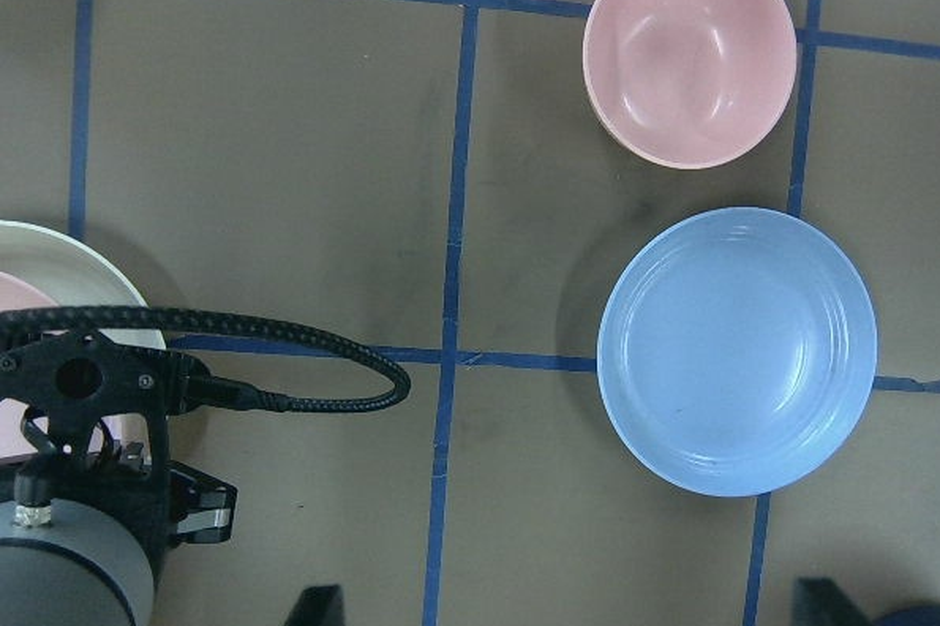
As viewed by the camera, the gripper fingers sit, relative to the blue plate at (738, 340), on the left.
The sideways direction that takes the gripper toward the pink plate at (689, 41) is right.
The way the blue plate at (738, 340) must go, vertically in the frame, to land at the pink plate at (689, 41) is up.
